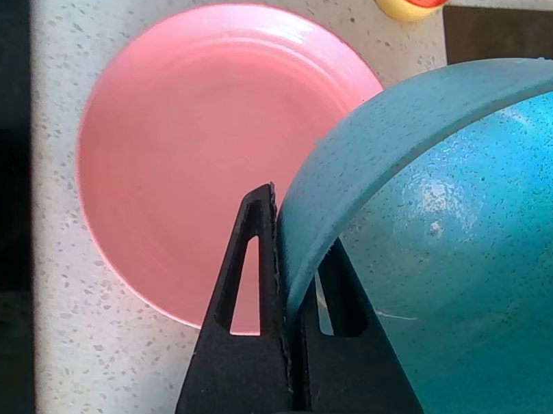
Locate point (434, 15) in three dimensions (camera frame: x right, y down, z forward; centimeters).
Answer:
(11.6, -14.2, 34.3)

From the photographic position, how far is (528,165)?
0.146m

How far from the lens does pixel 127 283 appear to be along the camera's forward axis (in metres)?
0.241

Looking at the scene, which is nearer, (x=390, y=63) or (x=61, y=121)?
(x=61, y=121)

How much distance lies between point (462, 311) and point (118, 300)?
0.635 ft

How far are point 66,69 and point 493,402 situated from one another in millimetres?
284

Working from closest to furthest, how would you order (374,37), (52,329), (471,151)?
(471,151)
(52,329)
(374,37)

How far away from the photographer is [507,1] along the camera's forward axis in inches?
14.55

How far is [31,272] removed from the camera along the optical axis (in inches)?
9.93

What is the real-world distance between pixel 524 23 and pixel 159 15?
30.7cm

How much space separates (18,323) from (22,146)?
0.108 meters

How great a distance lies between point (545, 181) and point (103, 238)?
0.208m

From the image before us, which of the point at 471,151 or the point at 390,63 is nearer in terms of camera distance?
the point at 471,151

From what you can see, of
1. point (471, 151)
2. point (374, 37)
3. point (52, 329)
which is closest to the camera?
point (471, 151)

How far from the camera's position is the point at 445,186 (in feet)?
0.492

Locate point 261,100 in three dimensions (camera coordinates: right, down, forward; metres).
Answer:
(-0.010, -0.071, 0.301)

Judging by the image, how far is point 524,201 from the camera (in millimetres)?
151

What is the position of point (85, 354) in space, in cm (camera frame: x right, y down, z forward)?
(-11.6, 9.0, 25.5)

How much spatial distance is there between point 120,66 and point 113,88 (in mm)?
14

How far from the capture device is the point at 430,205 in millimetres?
153

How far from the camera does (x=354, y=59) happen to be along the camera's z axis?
0.979ft

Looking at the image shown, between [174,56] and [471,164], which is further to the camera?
[174,56]

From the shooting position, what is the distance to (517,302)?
0.159 meters
